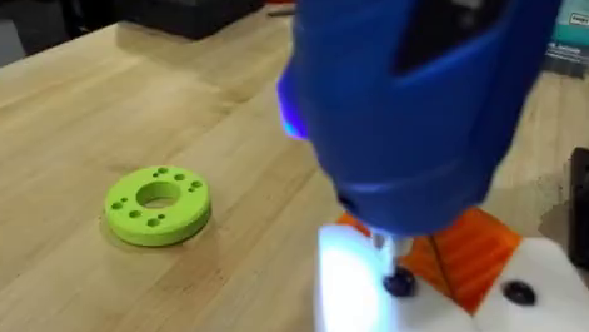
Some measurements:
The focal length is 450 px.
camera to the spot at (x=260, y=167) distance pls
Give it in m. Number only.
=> 0.48
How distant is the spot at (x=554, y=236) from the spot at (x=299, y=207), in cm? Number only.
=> 24
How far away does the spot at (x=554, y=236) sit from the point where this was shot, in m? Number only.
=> 0.42
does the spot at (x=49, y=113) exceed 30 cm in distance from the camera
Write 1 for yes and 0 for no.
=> 1
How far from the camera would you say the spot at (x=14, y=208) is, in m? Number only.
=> 0.40
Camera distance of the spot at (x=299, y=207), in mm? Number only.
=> 429
